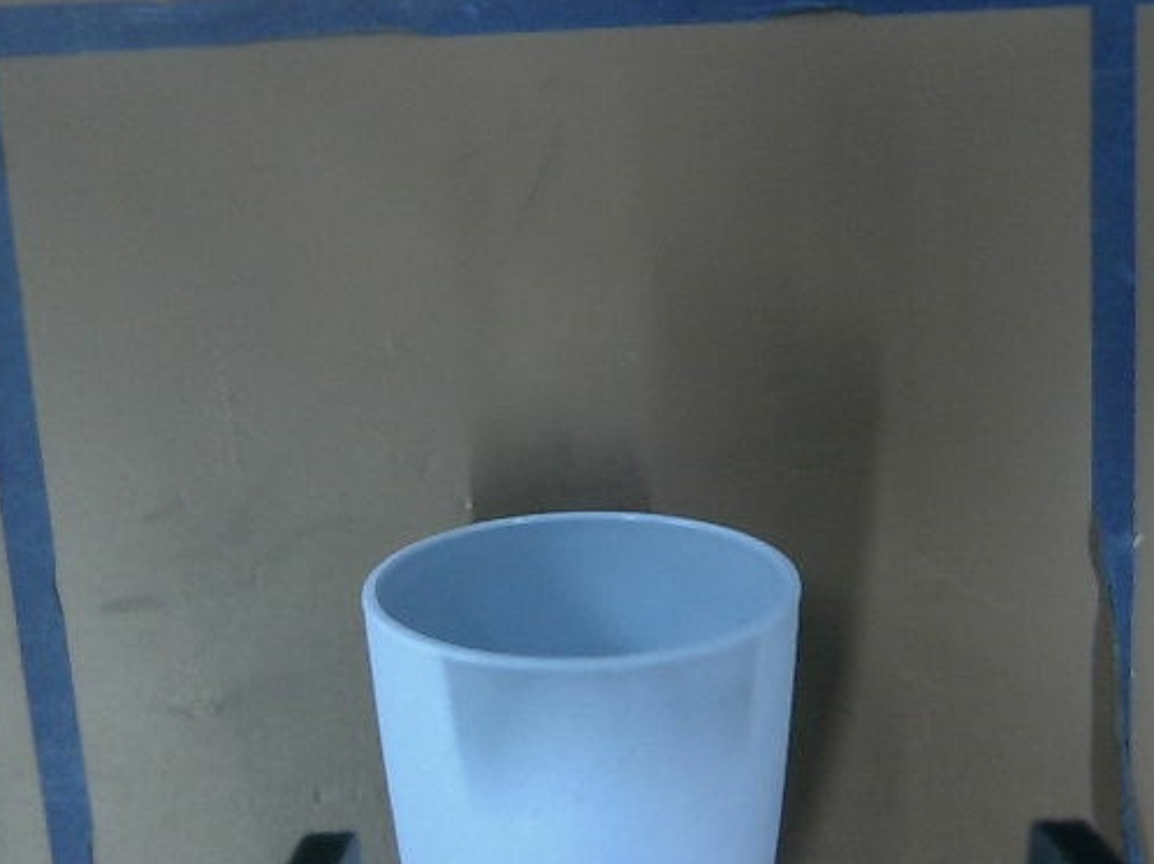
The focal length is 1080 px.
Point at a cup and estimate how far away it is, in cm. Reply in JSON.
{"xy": [585, 668], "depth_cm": 16.5}
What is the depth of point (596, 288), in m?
0.229
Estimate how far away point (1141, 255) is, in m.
0.235
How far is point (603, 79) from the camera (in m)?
0.223
